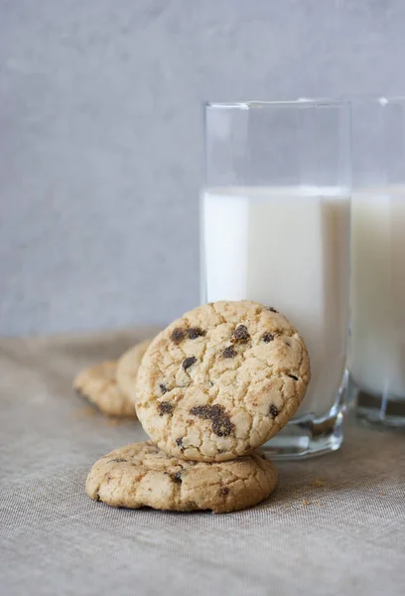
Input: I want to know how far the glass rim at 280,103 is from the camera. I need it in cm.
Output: ~53.9 centimeters.
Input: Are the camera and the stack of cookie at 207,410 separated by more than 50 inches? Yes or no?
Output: No.
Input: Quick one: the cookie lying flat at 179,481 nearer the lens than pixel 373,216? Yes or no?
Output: Yes.
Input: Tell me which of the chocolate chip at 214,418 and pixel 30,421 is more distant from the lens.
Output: Pixel 30,421.
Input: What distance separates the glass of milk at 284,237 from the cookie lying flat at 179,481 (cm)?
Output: ~11.9 centimeters.
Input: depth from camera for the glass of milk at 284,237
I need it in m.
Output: ~0.544 meters.
